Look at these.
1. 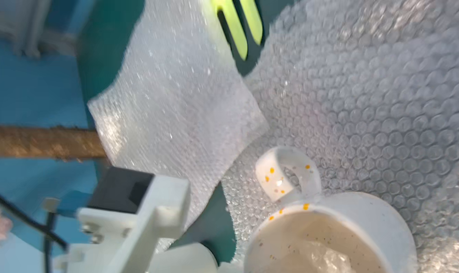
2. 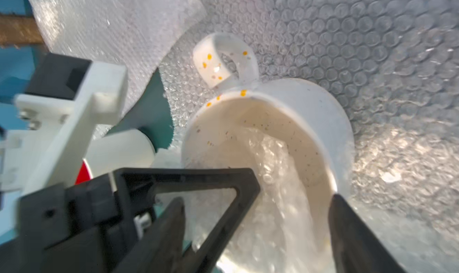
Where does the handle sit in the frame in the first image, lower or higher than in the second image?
lower
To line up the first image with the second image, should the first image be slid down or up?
up
